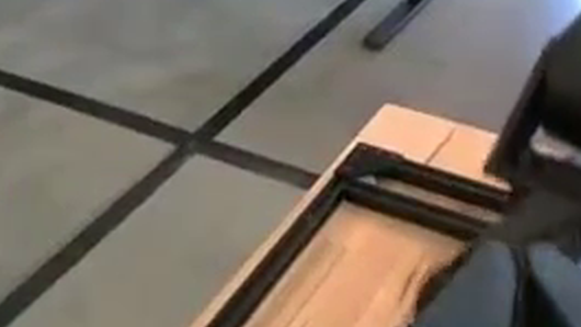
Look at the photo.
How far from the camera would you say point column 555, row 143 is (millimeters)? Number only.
290
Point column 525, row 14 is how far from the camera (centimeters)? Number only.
260.6
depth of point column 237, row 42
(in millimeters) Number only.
2666
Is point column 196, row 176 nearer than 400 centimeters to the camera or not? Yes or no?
yes
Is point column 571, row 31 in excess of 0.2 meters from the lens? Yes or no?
yes
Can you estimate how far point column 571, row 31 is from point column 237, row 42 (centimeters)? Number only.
243.2
